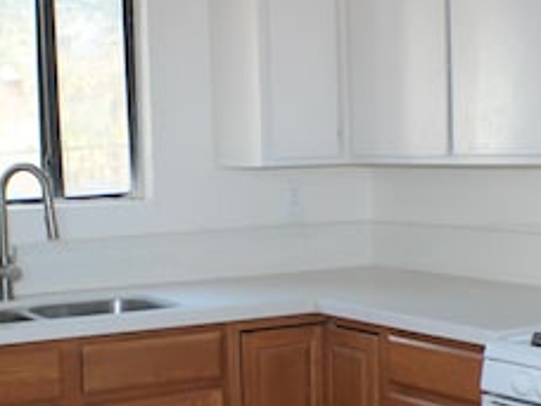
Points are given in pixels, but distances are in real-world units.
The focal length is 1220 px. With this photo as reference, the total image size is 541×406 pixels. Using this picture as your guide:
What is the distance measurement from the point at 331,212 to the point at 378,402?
1.15m

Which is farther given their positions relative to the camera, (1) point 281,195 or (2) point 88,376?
(1) point 281,195

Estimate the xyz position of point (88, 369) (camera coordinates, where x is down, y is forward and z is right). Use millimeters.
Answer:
(433, 3146, -473)

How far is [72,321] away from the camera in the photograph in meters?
3.12

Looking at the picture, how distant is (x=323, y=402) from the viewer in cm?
347

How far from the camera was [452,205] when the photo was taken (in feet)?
13.0

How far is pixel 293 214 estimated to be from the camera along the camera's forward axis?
420 centimetres

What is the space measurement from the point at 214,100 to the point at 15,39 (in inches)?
26.5

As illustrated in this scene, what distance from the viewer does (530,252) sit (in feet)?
11.9

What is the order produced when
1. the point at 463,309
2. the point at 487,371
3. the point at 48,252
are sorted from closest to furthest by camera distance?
the point at 487,371 → the point at 463,309 → the point at 48,252

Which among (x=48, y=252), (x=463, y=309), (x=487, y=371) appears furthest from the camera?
(x=48, y=252)

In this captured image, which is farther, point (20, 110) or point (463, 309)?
point (20, 110)

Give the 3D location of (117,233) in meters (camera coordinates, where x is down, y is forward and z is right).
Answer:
(0.10, 3.87, -0.49)

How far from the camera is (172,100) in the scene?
3.97m

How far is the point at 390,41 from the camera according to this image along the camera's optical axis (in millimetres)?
3680

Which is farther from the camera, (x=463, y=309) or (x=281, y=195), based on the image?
(x=281, y=195)

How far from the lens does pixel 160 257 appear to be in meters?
3.93

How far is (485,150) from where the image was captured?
336 cm

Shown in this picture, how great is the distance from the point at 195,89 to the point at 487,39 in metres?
1.09

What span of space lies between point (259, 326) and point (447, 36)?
0.97m

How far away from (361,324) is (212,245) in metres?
0.86

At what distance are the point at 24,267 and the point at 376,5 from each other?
133 cm

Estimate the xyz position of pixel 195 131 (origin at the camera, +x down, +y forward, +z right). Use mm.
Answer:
(-233, 4014, -246)
